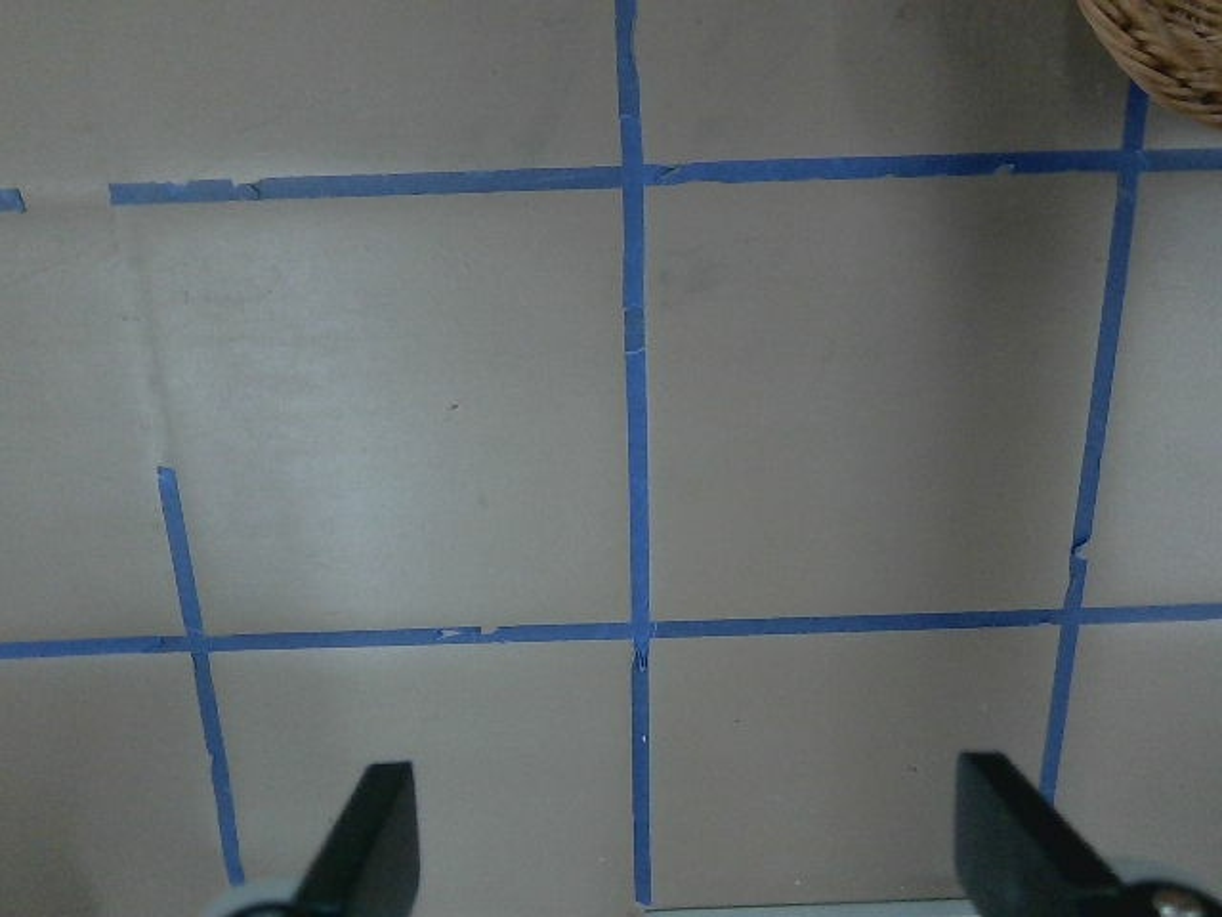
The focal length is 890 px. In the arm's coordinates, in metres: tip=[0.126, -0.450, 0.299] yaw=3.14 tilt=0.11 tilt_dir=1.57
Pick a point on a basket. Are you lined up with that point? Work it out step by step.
Basket: at (1165, 42)
Spot straight below the gripper: (638, 440)
Error right in the picture ≈ 0.205 m
Error up in the picture ≈ 0.166 m
Picture right, in the arm's axes = (cos(yaw), sin(yaw)) = (cos(3.14), sin(3.14)) = (-1.000, 0.002)
Picture up, in the arm's axes = (-sin(yaw), cos(yaw)) = (-0.002, -1.000)
Move = error right · picture right + error up · picture up = 0.205 · (-1.000, 0.002) + 0.166 · (-0.002, -1.000) = (-0.205, -0.166) m
Goal = tip + move = (0.126, -0.450) + (-0.205, -0.166) = (-0.079, -0.616) m
Length of the move = √((-0.205)² + (-0.166)²) = 0.264 m
Lined up (within 0.02 m)? 0.264 ≥ 0.02, so no
